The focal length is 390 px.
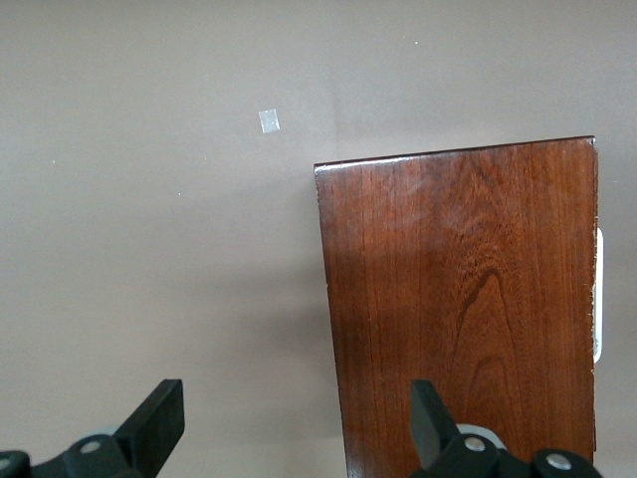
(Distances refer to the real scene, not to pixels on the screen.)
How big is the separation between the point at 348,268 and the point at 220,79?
0.344 m

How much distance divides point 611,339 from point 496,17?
512 millimetres

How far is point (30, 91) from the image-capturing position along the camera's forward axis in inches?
20.79

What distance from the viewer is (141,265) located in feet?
1.864

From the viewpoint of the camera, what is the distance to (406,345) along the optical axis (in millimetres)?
373

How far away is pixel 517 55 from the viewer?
52.9cm

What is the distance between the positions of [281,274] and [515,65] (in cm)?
44.2

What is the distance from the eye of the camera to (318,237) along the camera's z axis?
0.565 meters

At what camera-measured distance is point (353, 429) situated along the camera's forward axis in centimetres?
38.6

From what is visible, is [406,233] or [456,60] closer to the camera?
[406,233]

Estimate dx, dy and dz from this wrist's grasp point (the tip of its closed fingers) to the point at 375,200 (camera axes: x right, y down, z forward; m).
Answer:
(0.059, -0.101, 0.186)

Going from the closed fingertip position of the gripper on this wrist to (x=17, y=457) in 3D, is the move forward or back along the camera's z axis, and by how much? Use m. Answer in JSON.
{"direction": "back", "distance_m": 0.065}

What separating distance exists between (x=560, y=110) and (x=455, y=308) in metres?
0.371

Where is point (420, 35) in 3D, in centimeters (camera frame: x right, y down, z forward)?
(13.5, -28.4, 52.4)

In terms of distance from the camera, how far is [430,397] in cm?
13.2

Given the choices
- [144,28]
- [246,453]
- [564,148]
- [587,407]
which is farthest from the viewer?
[246,453]

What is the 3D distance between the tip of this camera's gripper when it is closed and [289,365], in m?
0.451

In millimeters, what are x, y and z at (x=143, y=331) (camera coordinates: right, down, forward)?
(-270, 133, 584)

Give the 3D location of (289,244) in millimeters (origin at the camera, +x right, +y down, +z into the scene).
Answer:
(-47, 2, 566)

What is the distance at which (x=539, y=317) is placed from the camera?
0.370m

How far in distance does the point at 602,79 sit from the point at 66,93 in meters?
0.747

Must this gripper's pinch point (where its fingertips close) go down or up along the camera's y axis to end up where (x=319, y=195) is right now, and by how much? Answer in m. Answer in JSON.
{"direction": "up", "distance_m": 0.105}

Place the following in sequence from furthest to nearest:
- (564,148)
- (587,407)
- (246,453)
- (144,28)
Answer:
(246,453)
(144,28)
(587,407)
(564,148)

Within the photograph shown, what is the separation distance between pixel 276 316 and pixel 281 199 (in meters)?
0.175

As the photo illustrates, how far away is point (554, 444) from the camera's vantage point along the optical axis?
393mm

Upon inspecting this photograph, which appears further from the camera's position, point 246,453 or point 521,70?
point 246,453

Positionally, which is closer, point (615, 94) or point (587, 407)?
point (587, 407)
